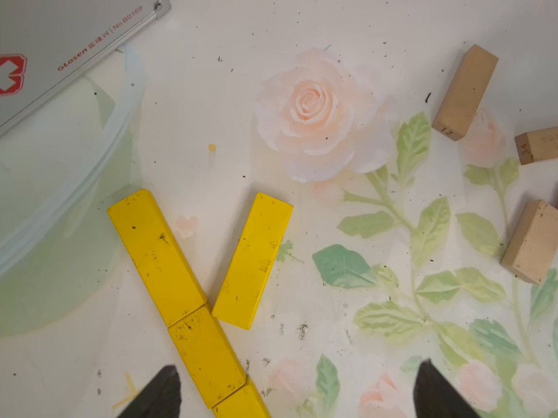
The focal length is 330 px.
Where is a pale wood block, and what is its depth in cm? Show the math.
Position in the image: (477, 68)
Opposite edges: (446, 134), (485, 50)
Size in pixels = sqrt((485 - 446)^2 + (134 - 50)^2) = 93 px
Physical size ≈ 8.1 cm
Depth = focal length * physical size / size in pixels = 330 * 8.1 / 93 = 28.7 cm
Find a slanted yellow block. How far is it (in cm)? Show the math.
Position in the image: (178, 296)
Opposite edges: (126, 198), (188, 314)
Size in pixels = sqrt((188 - 126)^2 + (314 - 198)^2) = 132 px
Physical size ≈ 9.0 cm
Depth = focal length * physical size / size in pixels = 330 * 9.0 / 132 = 22.5 cm
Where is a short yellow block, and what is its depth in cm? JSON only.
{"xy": [201, 343], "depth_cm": 23.2}
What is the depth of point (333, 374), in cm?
25.3
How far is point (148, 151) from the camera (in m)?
0.26
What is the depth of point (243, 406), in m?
0.23
